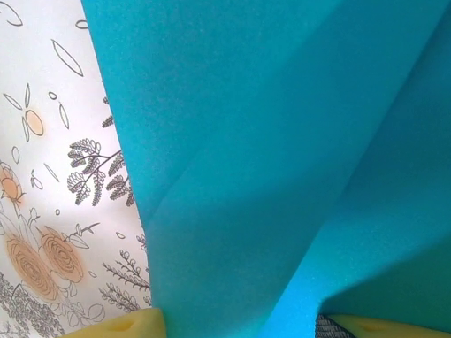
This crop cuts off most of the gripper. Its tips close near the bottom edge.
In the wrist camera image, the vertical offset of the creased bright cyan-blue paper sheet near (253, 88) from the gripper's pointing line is 6.1 cm up.
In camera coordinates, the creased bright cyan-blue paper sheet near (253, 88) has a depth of 7.0 cm.
